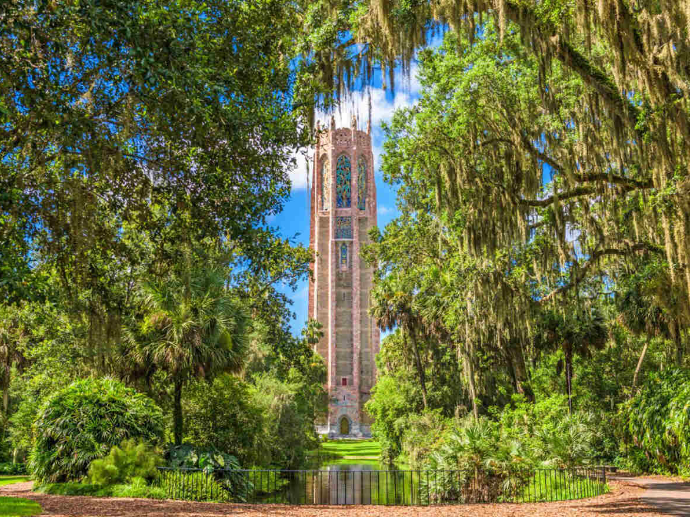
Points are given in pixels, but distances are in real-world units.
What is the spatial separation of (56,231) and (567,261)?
14637 mm

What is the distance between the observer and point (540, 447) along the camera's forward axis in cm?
1574

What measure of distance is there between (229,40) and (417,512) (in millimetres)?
9018

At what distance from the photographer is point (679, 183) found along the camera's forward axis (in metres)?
10.0

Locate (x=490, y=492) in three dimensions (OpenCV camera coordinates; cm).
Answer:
(350, 563, 1475)

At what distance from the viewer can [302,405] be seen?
37.9 meters

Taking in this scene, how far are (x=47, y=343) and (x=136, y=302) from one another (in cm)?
393

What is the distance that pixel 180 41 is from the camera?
8.35m

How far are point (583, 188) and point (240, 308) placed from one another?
32.8 feet

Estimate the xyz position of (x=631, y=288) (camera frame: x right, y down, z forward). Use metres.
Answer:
(9.27, 0.98, 19.88)

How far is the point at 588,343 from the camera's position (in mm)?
24403

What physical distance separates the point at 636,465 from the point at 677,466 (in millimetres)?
2553

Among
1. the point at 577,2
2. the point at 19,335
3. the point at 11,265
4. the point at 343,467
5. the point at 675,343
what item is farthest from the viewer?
the point at 343,467

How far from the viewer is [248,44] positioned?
10.1m

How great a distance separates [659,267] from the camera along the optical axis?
15.8 metres

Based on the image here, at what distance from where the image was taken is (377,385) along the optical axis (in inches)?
1657

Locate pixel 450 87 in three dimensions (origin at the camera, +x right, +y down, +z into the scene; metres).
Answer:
(2.47, -4.02, 14.39)

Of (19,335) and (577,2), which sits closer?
(577,2)

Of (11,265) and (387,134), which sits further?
(387,134)

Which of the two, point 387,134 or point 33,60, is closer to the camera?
point 33,60

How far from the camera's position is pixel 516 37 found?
12.8 metres

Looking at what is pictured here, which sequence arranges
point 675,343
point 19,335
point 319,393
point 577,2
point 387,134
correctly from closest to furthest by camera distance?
1. point 577,2
2. point 387,134
3. point 675,343
4. point 19,335
5. point 319,393

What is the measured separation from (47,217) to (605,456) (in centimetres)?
2081
